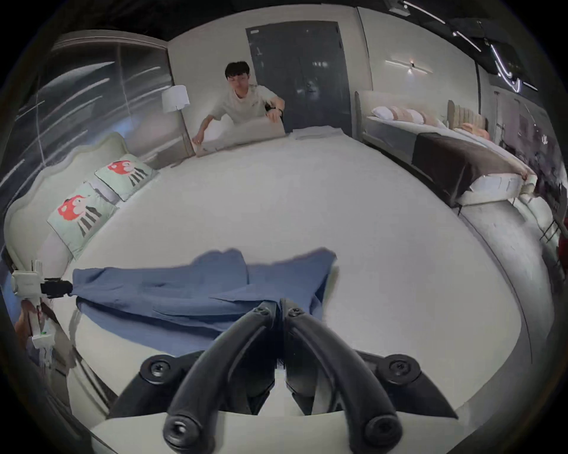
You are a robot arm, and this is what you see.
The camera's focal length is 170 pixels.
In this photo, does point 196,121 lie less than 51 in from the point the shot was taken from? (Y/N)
N.
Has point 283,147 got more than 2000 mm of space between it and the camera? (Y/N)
N.
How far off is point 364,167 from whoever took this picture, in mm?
Roughly 467 mm.
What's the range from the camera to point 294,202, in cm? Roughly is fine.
About 36 cm from the camera.
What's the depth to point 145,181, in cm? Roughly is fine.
It's about 95 cm away.
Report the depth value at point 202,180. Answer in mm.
Roughly 614 mm.
